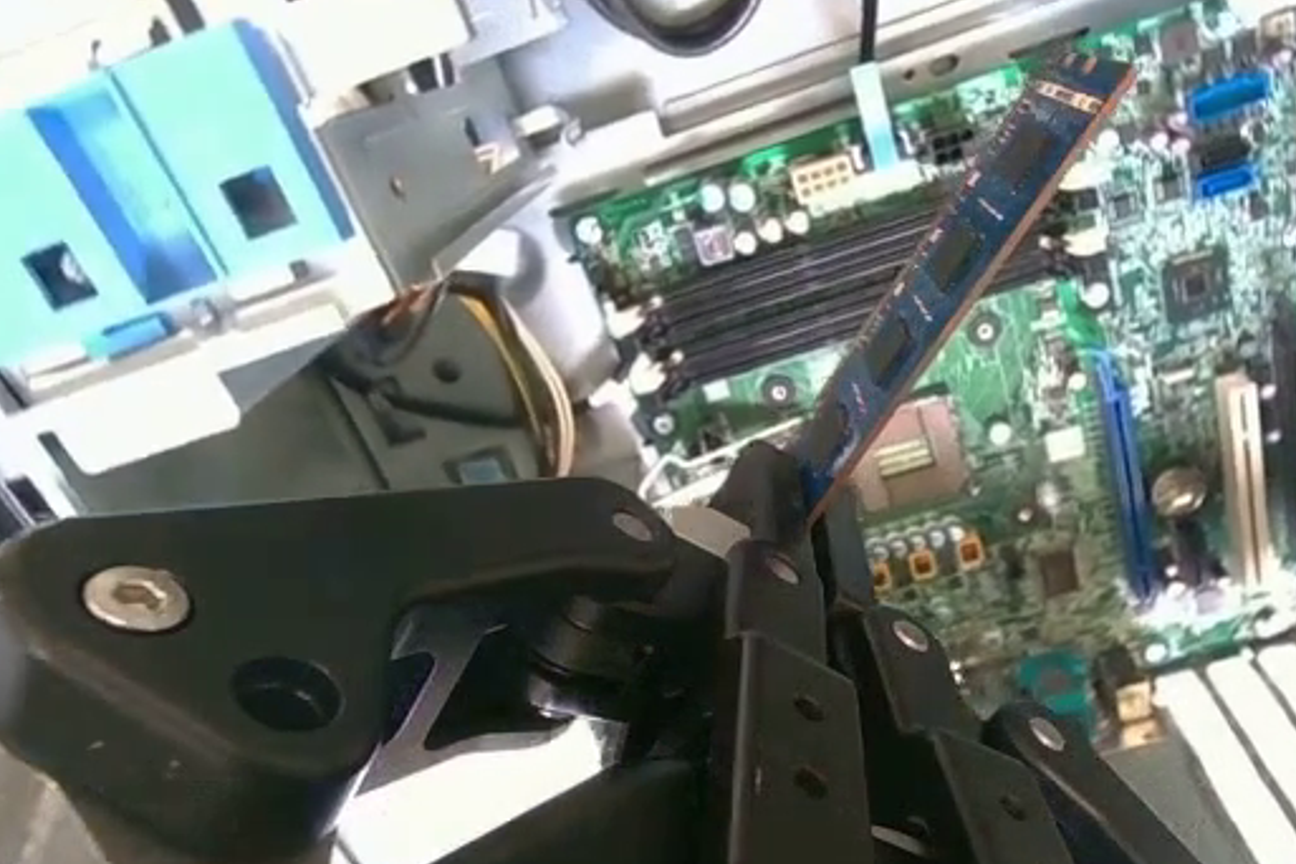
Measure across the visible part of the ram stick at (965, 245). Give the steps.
True size ≈ 6.9 cm
Edge pixels: (801, 480), (1098, 55)
Apparent size = √((1098 - 801)² + (480 - 55)²) = 518 px
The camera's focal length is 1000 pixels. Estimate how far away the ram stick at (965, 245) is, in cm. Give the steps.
Depth = focal length × true size / apparent size = 1000 × 6.9 / 518 = 13.3 cm
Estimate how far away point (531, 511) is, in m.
0.103
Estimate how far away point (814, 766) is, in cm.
8.3
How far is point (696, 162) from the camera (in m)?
0.329
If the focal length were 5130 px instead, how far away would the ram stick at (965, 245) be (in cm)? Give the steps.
Depth = focal length × true size / apparent size = 5130 × 6.9 / 518 = 68.3 cm
